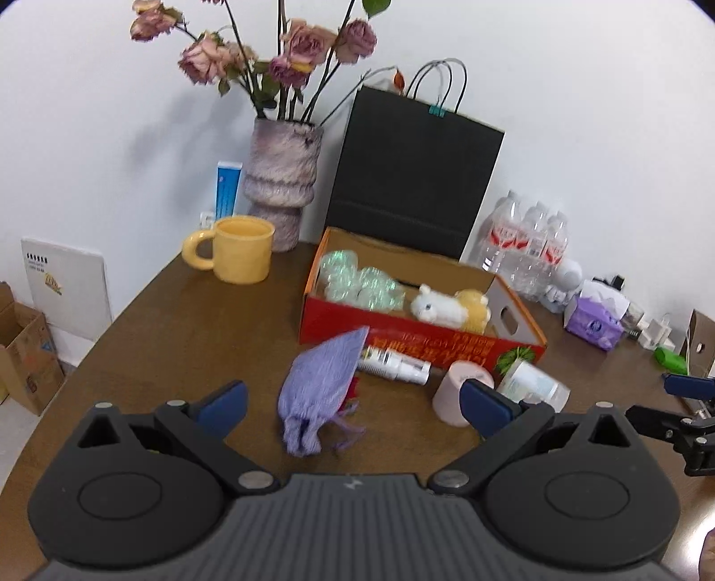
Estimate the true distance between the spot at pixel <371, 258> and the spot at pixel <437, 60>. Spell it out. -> Forty-two centimetres
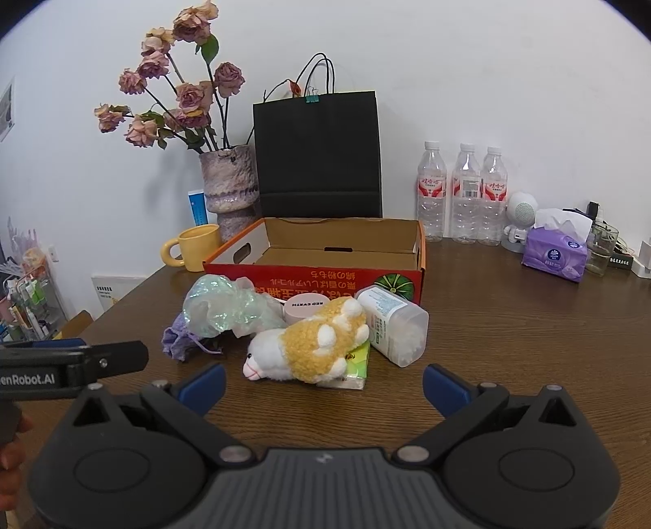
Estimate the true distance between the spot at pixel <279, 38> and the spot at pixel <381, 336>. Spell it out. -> Seventy-one centimetres
